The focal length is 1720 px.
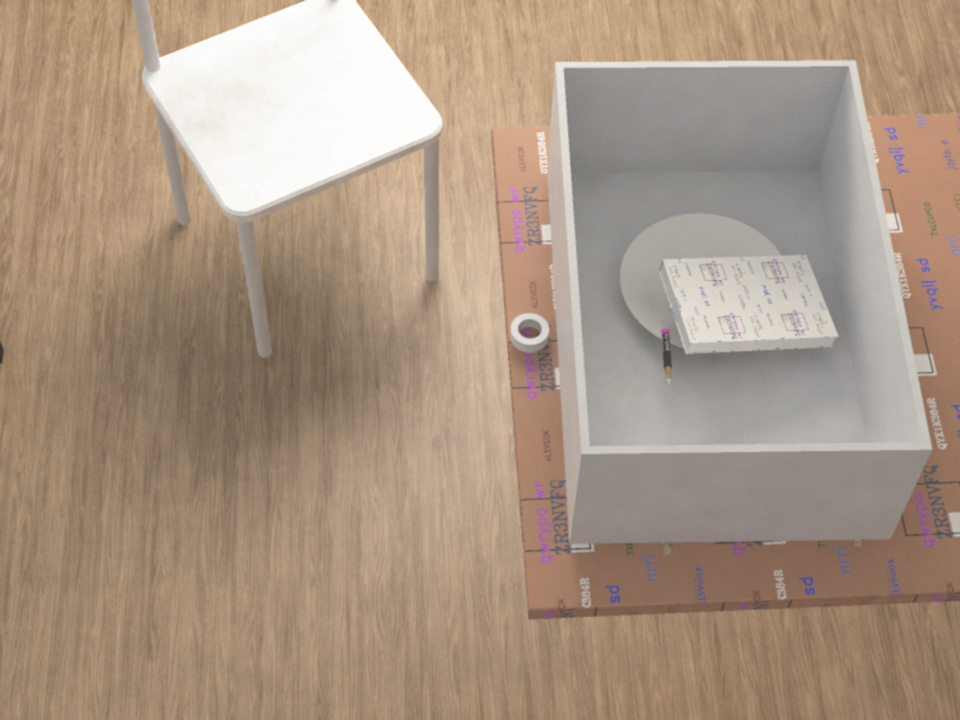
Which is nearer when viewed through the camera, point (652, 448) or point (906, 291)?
point (652, 448)

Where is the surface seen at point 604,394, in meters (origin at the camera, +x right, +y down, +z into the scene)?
(0.163, 0.045, 2.244)

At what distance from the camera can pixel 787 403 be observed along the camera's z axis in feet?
7.352

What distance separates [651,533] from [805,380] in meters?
0.325

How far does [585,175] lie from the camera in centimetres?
244.7

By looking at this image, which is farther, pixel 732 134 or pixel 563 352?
pixel 732 134

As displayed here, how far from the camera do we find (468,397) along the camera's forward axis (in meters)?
3.353

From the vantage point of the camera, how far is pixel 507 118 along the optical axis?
12.309ft

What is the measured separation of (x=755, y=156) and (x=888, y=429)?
50.8 cm

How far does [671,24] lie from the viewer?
12.851ft

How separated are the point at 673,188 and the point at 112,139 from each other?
1669 mm

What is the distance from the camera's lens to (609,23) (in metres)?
3.915

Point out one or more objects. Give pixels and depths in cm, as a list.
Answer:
- book (746, 303): 225.0 cm

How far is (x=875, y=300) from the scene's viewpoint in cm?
215.7

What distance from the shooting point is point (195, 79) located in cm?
318.3

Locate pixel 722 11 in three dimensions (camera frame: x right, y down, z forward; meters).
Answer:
(0.557, -0.800, 3.943)

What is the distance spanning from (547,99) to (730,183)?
1.395 meters
